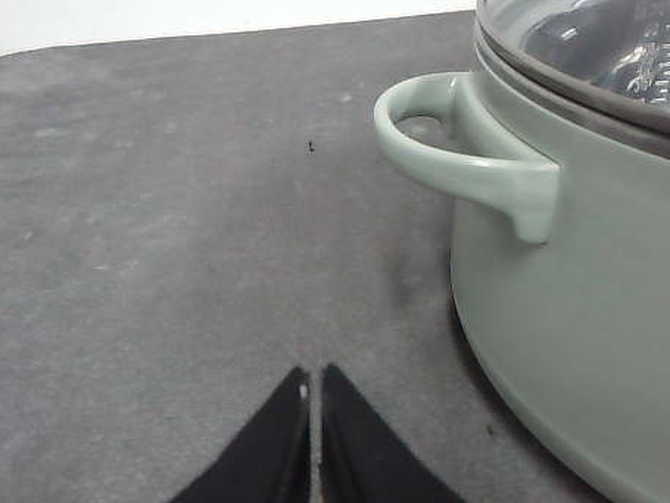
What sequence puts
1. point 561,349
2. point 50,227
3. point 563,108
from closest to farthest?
point 563,108
point 561,349
point 50,227

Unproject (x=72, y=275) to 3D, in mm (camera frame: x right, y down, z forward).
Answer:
(-146, 13, 372)

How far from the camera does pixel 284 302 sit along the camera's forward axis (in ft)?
1.112

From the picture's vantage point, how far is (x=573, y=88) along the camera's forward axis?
0.544 ft

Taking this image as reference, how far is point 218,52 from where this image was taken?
686 mm

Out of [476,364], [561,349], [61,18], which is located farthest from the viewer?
[61,18]

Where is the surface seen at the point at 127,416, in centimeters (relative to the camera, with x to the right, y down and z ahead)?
(-8.8, 7.0, 28.5)

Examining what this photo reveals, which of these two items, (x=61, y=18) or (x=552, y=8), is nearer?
(x=552, y=8)

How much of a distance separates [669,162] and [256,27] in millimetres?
628

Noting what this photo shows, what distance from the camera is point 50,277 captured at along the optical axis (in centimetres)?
37.2

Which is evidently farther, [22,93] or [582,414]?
[22,93]

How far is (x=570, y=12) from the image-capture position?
0.279m

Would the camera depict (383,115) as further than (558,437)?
No

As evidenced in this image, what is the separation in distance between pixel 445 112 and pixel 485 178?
64 millimetres

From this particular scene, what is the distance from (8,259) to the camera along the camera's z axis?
39.0cm

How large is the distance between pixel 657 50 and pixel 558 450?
0.629 feet

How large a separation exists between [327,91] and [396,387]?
346mm

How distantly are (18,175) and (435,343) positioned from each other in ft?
1.104

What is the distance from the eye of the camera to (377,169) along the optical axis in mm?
445

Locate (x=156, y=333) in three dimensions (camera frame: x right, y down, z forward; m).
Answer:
(-0.087, 0.040, 0.328)

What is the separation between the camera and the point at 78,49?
2.404 ft

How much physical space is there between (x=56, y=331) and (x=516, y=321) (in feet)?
0.749

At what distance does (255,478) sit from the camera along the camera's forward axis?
0.088m
